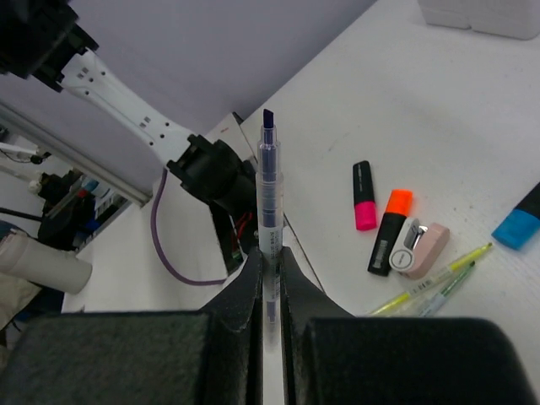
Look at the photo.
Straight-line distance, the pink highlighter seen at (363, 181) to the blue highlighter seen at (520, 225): 17.9 centimeters.
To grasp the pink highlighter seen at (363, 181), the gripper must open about 2.6 centimeters.
